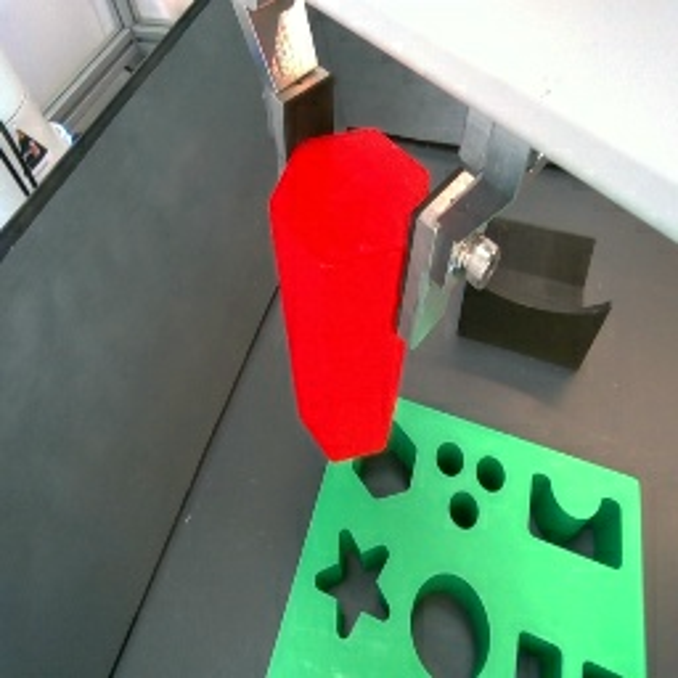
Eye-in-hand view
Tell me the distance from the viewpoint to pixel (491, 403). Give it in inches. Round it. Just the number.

16

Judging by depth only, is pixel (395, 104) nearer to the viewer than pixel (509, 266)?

No

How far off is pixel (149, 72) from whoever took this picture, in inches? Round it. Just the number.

17

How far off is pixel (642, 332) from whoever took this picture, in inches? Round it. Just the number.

16

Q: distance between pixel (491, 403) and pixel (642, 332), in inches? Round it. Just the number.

7

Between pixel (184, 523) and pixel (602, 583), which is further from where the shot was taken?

pixel (184, 523)

